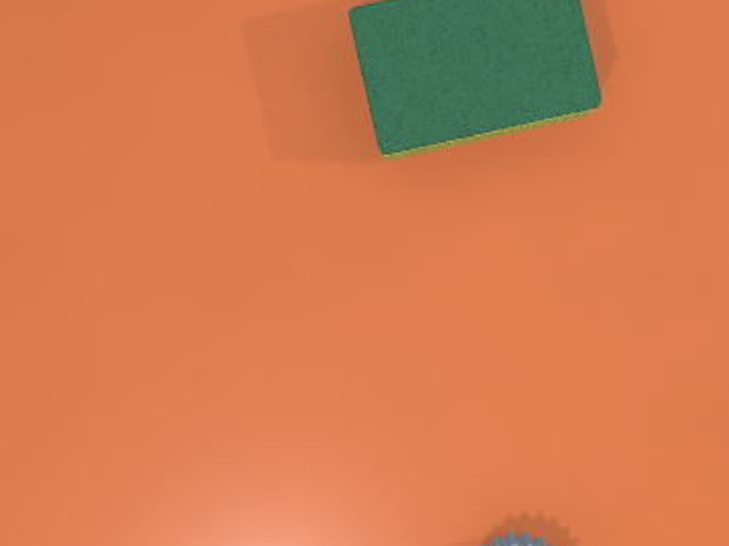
Say the depth of the sponge at <474, 61>. [cm] Return JSON. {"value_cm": 44.3}
does pixel <205, 167> sit further than 20 centimeters away from the lens
Return JSON. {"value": true}
How far does the camera sit from pixel <499, 346>, in cm? Return JSON. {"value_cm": 48.3}
how far the sponge at <474, 61> from pixel <336, 195>
[cm] Return JSON. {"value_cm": 9.6}
Estimate depth: pixel <336, 195>. [cm] Return JSON. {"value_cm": 48.6}
